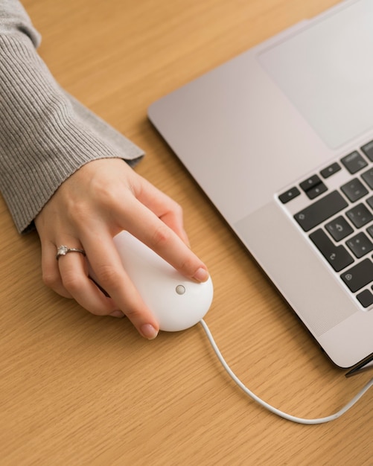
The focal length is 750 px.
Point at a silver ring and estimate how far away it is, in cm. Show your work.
Location: (67, 250)
Edges: (57, 251), (85, 251)
Size in the image = 85 − 57 = 28 px
True size ≈ 1.9 cm
Depth = focal length × true size / size in the image = 750 × 1.9 / 28 = 50.9 cm
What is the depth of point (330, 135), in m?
0.564
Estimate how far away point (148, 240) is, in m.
0.501
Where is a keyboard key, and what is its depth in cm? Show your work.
Location: (320, 211)
Edges: (298, 223), (342, 197)
Size in the image = √((342 − 298)² + (223 − 197)²) = 51 px
True size ≈ 3.6 cm
Depth = focal length × true size / size in the image = 750 × 3.6 / 51 = 52.9 cm
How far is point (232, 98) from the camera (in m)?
0.578
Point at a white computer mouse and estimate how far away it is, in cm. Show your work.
Location: (164, 286)
Edges: (115, 237), (199, 321)
Size in the image = √((199 − 115)² + (321 − 237)²) = 119 px
True size ≈ 7.9 cm
Depth = focal length × true size / size in the image = 750 × 7.9 / 119 = 49.8 cm
